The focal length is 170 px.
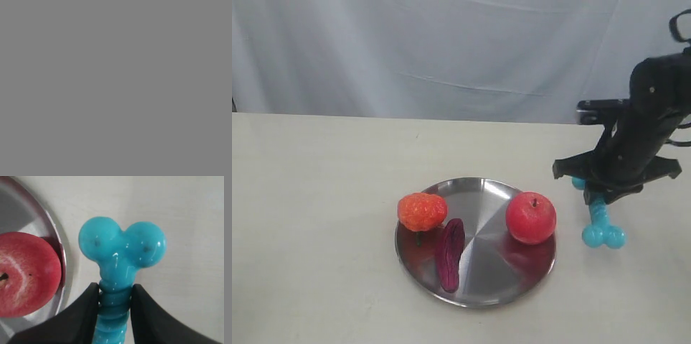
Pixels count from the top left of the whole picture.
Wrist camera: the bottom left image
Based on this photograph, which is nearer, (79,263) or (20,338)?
(20,338)

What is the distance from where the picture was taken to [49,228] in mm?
197

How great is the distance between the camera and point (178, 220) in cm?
21.4

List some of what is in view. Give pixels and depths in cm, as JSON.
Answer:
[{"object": "bone", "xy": [120, 251], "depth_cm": 10.5}, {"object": "apple", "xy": [24, 274], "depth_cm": 14.0}]

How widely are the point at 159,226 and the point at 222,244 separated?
82mm

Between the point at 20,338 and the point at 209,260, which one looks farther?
the point at 209,260

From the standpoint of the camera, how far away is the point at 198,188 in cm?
21.5

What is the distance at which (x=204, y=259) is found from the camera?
217 millimetres

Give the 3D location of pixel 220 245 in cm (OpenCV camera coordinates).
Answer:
(13.6, -1.0, 21.8)

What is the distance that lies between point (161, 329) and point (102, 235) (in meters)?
0.058

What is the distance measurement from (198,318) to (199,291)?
0.034 m

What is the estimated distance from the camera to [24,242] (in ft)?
0.484

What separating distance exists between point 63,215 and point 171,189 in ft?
0.446

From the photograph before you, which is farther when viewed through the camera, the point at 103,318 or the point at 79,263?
the point at 79,263

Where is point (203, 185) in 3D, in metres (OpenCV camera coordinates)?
(0.113, -0.083, 0.215)

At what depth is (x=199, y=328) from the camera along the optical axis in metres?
0.220

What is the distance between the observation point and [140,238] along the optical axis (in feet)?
0.343

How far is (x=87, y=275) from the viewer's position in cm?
21.2
